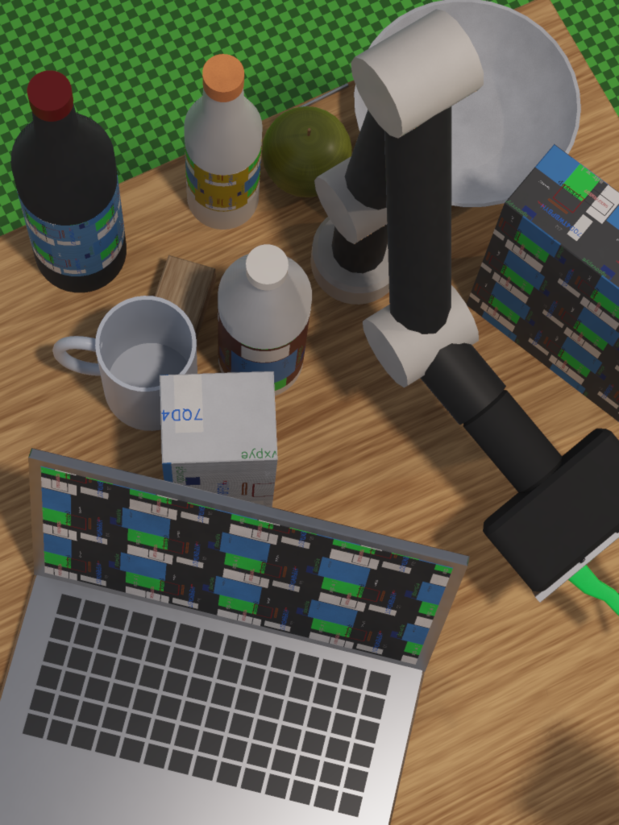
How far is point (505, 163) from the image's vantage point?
5.294ft

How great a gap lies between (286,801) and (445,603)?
0.685 ft

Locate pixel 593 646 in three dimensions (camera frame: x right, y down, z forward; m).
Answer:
(0.224, 0.184, 1.510)

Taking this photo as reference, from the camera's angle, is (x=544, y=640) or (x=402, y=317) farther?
(x=544, y=640)

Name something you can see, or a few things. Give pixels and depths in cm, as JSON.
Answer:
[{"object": "bottle", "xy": [263, 316], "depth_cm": 139.0}, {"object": "laptop", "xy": [210, 658], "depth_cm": 148.1}]

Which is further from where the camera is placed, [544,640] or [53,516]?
[544,640]

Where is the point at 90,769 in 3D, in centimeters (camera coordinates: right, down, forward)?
(-16.6, 27.1, 145.5)

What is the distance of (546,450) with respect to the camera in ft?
4.51

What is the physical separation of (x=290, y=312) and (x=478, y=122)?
326 mm

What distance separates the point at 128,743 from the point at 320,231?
0.44 metres

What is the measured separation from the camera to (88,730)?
146.2cm

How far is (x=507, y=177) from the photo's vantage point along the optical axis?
1601mm

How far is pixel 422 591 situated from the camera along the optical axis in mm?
1370

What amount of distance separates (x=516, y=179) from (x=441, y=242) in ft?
1.05

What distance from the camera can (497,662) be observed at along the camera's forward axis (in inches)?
59.18

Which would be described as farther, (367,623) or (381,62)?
(367,623)

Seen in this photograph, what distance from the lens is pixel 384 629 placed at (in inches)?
56.62

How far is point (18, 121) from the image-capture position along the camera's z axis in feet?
7.43
